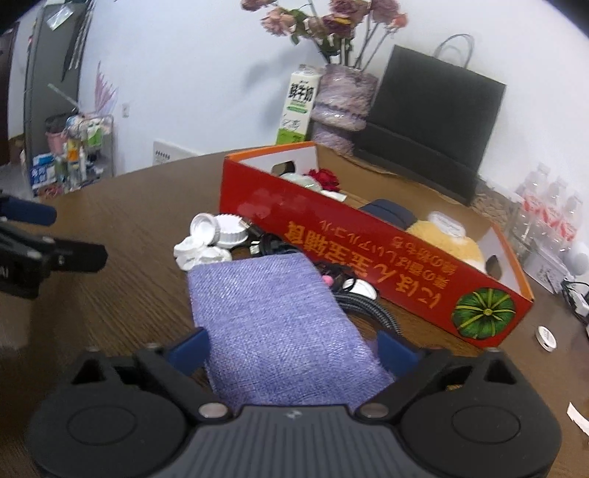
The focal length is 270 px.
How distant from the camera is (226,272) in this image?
0.198 metres

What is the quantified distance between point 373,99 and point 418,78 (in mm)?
128

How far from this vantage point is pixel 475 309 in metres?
0.198

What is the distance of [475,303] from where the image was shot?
0.643 feet

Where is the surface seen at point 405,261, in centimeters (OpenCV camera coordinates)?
(9.1, -0.4, 21.3)

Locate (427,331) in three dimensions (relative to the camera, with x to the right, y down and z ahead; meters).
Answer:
(0.119, 0.058, 0.220)

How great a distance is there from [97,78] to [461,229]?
2.288 m

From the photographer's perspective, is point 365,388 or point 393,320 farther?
point 393,320

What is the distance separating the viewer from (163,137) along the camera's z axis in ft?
3.442

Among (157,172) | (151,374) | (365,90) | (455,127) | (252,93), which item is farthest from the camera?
(252,93)

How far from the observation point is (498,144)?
1.478 feet

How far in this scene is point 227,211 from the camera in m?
0.284

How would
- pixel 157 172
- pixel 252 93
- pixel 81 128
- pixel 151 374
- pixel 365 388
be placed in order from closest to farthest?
pixel 151 374 → pixel 365 388 → pixel 157 172 → pixel 252 93 → pixel 81 128

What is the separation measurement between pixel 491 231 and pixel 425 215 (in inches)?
4.41

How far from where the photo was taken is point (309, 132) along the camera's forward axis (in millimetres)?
628

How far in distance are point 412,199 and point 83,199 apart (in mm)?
478

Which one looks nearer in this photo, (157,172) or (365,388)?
(365,388)

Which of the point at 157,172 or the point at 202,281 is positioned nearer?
the point at 202,281

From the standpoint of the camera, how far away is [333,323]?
0.167 metres

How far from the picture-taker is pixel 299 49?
60.1 centimetres

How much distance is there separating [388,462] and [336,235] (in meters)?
0.206

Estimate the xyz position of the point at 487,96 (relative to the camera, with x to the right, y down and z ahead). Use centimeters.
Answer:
(36.2, -31.9, 34.4)

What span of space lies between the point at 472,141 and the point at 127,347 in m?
0.591
